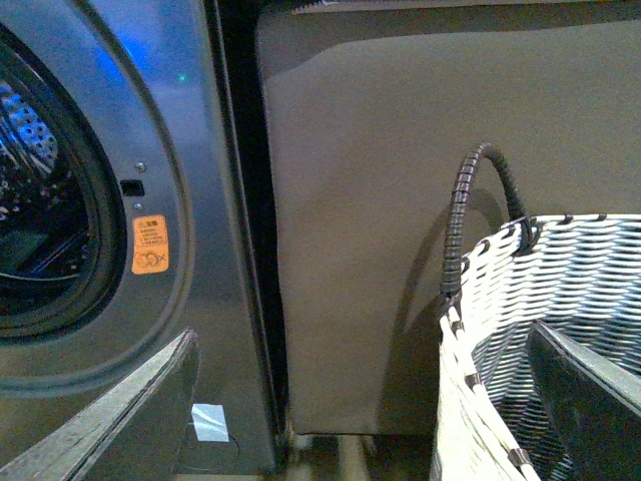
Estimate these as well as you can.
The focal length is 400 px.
The nearer to the camera, of the dark looped handle near 461,199 and the machine near 151,252, is the dark looped handle.
The actual distance between the dark looped handle near 461,199 and the woven basket near 503,291 is close to 17.0 cm.
The distance separating the machine near 151,252 and the spot at 226,383 is roughly 19.0 cm.
